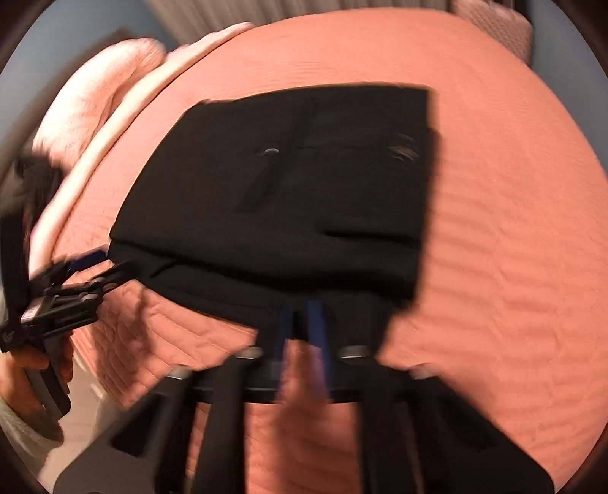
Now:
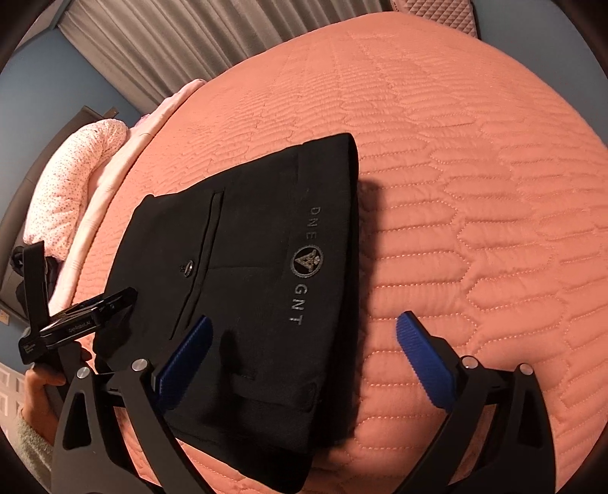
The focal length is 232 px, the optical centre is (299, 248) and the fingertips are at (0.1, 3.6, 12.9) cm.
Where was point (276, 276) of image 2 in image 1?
[378, 156]
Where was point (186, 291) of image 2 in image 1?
[265, 165]
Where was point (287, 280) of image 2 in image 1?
[390, 160]
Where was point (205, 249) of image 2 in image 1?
[293, 136]
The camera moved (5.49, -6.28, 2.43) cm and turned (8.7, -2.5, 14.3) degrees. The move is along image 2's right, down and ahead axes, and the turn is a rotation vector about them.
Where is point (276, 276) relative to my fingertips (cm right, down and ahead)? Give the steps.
In image 1: (378, 156)
Lens distortion: too large to triangulate
Depth by eye ~ 12.8 cm
Right of the camera = (x - centre x) * depth / focal length = (276 - 299) * 12.8 / 232 = -1.3 cm
Down from the camera = (y - centre y) * depth / focal length = (276 - 248) * 12.8 / 232 = 1.5 cm
Offset = (right, down, depth) - fingertips = (-1.3, 1.5, 12.8) - (0.1, 3.6, 12.9) = (-1.4, -2.1, -0.1) cm
If I closed now, would that point be between the fingertips? no
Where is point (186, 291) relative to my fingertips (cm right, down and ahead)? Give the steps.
In image 1: (265, 165)
Lens distortion: too large to triangulate
Depth by eye ~ 15.8 cm
Right of the camera ~ -8.6 cm
Down from the camera ~ 3.2 cm
Offset = (right, down, depth) - fingertips = (-8.6, 3.2, 15.8) - (0.1, 3.6, 12.9) = (-8.7, -0.4, 2.9) cm
If I closed now, would that point be between the fingertips? no
